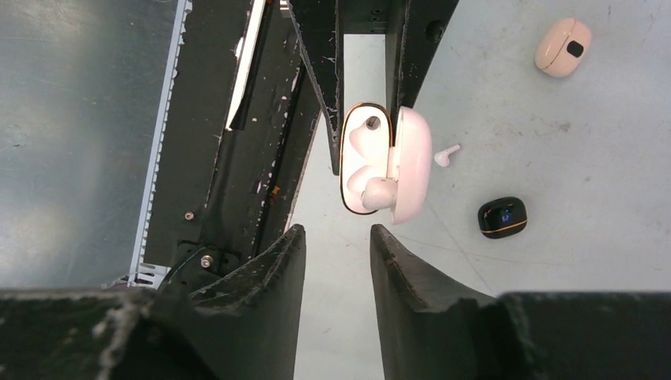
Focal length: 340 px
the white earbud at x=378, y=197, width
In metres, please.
roughly 0.016 m
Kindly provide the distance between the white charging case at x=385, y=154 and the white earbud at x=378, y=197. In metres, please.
roughly 0.021 m
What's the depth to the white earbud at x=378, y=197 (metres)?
roughly 0.151 m
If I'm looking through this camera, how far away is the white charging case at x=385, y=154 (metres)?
roughly 0.158 m
